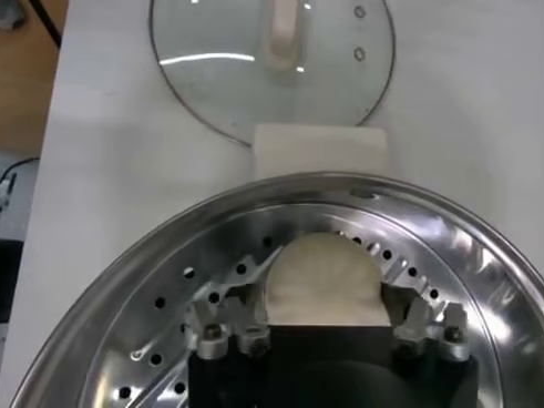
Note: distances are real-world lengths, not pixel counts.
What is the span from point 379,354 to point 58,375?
14.0 centimetres

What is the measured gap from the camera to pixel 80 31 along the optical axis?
0.399 m

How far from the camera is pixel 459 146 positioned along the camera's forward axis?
0.425 meters

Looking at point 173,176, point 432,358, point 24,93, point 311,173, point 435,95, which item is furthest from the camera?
point 24,93

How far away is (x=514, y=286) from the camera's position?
0.612 ft

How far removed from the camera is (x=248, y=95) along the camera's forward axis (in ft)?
1.322

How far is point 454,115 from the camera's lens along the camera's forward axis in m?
0.429

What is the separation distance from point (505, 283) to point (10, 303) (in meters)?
0.884

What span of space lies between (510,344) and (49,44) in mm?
1282

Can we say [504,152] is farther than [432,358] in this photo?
Yes

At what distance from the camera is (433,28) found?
0.440 meters

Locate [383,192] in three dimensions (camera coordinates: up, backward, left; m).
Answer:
(0.006, -0.186, -0.059)

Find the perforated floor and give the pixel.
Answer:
[155,320]

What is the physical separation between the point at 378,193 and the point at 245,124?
9.47 inches

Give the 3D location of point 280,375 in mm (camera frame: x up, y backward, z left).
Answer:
(-64, -136, -4)

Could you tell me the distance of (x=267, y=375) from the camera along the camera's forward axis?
13.6cm

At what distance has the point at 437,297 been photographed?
0.796 feet

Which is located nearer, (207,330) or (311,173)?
(207,330)
